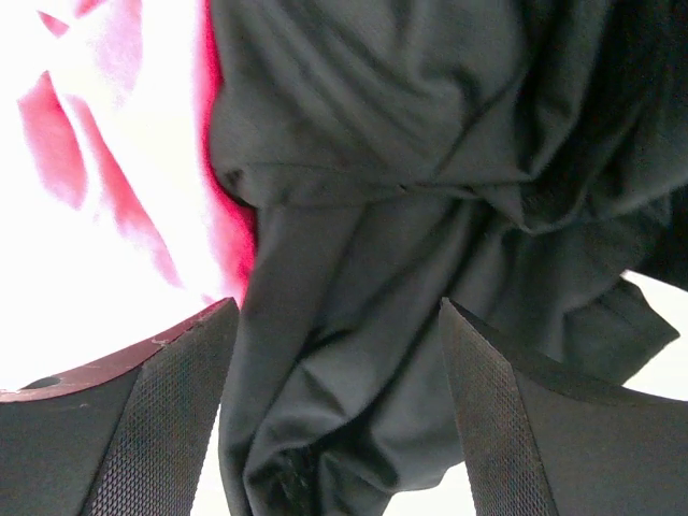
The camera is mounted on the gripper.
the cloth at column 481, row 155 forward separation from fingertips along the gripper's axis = 0.038 meters.
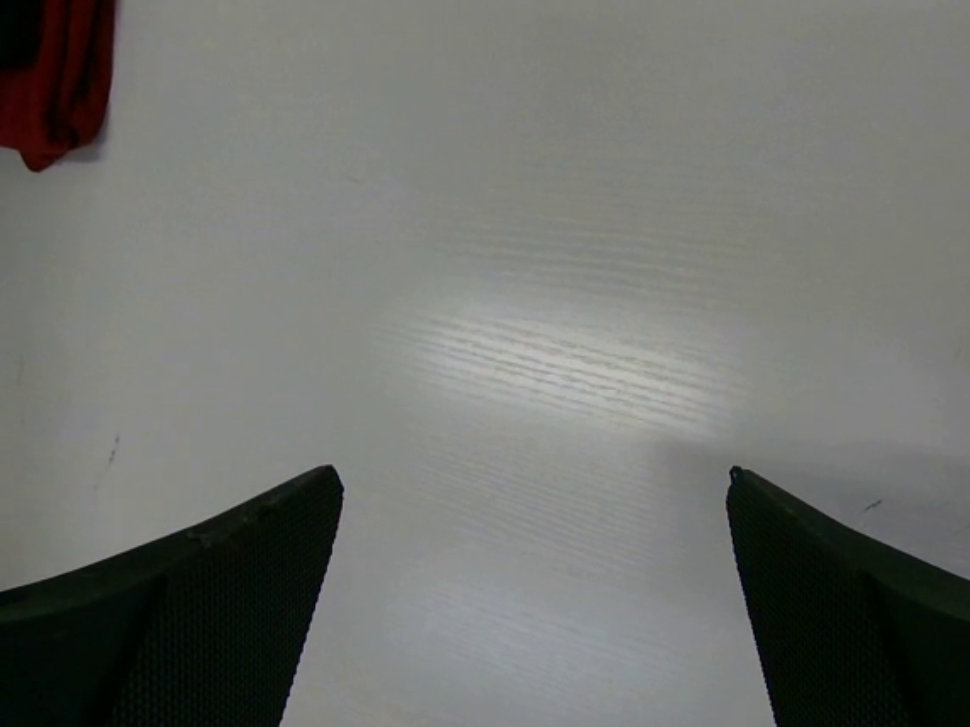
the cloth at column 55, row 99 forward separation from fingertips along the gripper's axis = 0.319 meters.
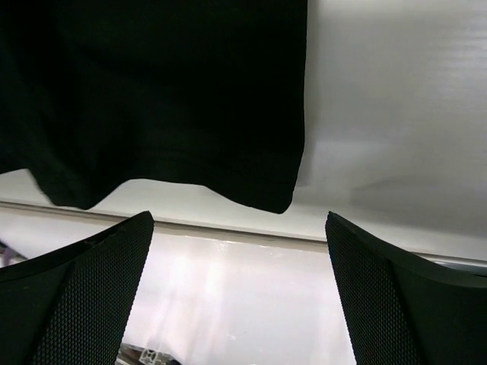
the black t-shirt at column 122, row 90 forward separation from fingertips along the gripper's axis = 0.037 meters.
